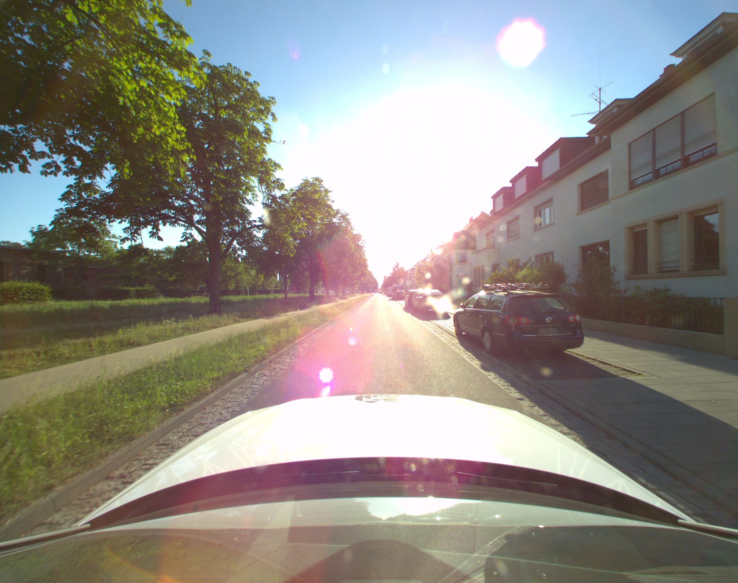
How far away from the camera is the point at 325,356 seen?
6.80 meters

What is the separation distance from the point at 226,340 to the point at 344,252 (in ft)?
89.6

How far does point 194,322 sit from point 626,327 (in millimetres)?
14337

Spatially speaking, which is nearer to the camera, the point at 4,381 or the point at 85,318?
the point at 4,381

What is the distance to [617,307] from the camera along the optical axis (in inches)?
328

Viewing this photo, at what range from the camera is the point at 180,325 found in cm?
964

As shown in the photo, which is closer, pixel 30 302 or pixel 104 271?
pixel 30 302

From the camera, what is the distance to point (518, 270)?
624 inches

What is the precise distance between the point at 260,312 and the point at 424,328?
9730mm

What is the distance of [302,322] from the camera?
453 inches

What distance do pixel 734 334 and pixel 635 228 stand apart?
18.7 ft

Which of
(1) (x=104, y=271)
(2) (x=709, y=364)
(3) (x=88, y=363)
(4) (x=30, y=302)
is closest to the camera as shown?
(2) (x=709, y=364)

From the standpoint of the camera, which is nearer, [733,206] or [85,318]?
[733,206]

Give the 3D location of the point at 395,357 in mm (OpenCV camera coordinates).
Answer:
(484, 1545, 6421)

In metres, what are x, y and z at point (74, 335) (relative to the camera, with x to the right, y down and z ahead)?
(-8.43, 1.26, 7.77)

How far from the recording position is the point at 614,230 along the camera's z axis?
10415 millimetres

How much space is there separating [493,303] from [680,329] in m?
4.75

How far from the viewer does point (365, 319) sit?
14911mm

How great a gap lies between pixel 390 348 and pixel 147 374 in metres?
4.99

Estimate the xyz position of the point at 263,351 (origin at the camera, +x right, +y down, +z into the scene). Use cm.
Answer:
(-267, 147, 668)

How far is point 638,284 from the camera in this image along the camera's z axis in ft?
31.3

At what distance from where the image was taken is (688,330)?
6.62 metres

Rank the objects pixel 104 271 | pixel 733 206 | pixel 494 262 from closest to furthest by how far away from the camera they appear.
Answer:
pixel 733 206 < pixel 494 262 < pixel 104 271
